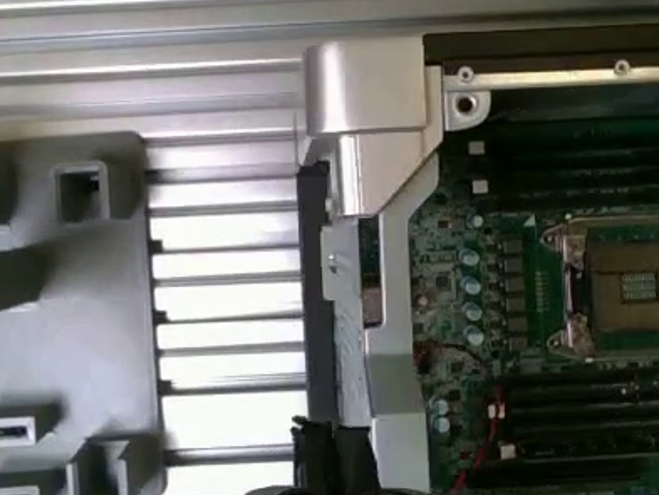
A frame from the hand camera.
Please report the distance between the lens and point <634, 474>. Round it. About 37 cm.
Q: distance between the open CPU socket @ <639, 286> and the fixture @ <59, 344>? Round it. About 32 cm.
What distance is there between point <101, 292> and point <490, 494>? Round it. About 24 cm.
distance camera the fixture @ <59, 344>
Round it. About 36 cm.
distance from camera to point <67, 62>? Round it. About 36 cm.
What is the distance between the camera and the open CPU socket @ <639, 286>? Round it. About 37 cm.
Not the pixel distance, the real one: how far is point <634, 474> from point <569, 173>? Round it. About 16 cm.
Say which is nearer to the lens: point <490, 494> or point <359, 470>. Point <359, 470>.
